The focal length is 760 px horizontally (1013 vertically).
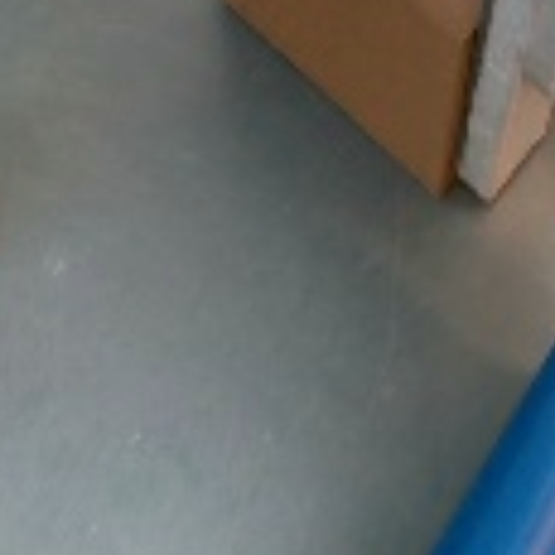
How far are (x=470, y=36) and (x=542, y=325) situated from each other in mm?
38

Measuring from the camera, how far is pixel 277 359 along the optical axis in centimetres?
12.3

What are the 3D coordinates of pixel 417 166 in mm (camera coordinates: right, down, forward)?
(26, -15, 136)

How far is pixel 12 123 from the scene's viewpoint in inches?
5.78

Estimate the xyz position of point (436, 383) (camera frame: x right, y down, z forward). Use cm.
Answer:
(2.5, 1.2, 12.0)

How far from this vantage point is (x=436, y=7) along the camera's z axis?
0.420 ft

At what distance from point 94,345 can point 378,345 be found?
0.151 feet

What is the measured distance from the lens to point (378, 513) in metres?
0.11

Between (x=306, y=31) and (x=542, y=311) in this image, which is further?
(x=306, y=31)

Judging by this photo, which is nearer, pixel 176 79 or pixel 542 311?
pixel 542 311

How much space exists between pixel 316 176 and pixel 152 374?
0.04m

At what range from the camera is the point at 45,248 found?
0.13 meters

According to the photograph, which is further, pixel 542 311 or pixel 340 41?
pixel 340 41

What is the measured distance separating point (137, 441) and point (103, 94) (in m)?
0.06

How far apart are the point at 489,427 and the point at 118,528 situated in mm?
56

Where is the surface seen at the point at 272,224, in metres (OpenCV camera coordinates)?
(-0.001, -0.007, 0.134)

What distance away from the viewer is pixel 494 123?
129 mm

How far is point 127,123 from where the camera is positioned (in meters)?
0.15

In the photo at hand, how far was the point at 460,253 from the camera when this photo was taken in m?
0.13

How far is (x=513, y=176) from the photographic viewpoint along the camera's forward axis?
0.446 ft
